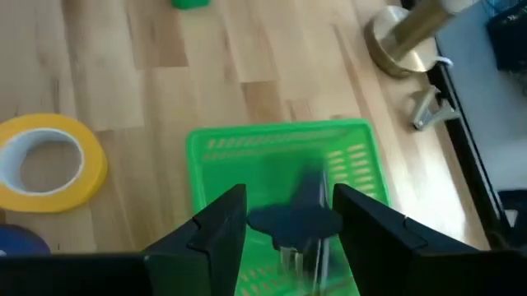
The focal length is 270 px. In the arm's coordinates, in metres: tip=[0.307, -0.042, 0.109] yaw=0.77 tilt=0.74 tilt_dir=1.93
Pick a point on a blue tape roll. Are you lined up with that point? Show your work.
Blue tape roll: at (20, 242)
Going straight down, the gripper lands at: (229, 212)
Offset right in the picture ~ -0.126 m
Offset up in the picture ~ -0.022 m
Picture right, in the arm's axes = (cos(yaw), sin(yaw)) = (cos(0.77), sin(0.77)) = (0.718, 0.696)
Picture up, in the arm's axes = (-sin(yaw), cos(yaw)) = (-0.696, 0.718)
Move = offset right * picture right + offset up * picture up = -0.126 * (0.718, 0.696) + (-0.022) * (-0.696, 0.718) = (-0.075, -0.103) m
New position = tip + move = (0.307, -0.042) + (-0.075, -0.103) = (0.232, -0.145) m
Length of the move = sqrt((-0.075)**2 + (-0.103)**2) = 0.127 m
Lined up (within 0.02 m)? 0.127 >= 0.02, so no
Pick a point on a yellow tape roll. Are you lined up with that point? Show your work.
Yellow tape roll: at (30, 130)
Going straight down, the gripper lands at: (229, 212)
Offset right in the picture ~ -0.135 m
Offset up in the picture ~ 0.043 m
Picture right, in the arm's axes = (cos(yaw), sin(yaw)) = (cos(0.77), sin(0.77)) = (0.718, 0.696)
Picture up, in the arm's axes = (-sin(yaw), cos(yaw)) = (-0.696, 0.718)
Move = offset right * picture right + offset up * picture up = -0.135 * (0.718, 0.696) + 0.043 * (-0.696, 0.718) = (-0.127, -0.063) m
New position = tip + move = (0.307, -0.042) + (-0.127, -0.063) = (0.180, -0.105) m
Length of the move = sqrt((-0.127)**2 + (-0.063)**2) = 0.142 m
Lined up (within 0.02 m)? 0.142 >= 0.02, so no
